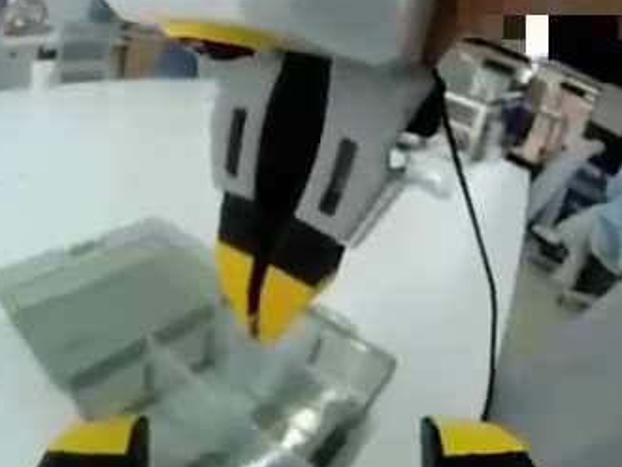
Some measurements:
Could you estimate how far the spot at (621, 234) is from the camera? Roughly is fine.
Close to 195 cm.
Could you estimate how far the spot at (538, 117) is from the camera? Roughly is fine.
Close to 444 cm.
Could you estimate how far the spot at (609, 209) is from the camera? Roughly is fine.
Close to 205 cm.
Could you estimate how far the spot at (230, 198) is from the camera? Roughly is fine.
Close to 16 cm.
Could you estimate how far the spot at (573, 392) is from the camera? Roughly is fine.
Close to 24 cm.
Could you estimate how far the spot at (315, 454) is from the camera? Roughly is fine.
Close to 17 cm.
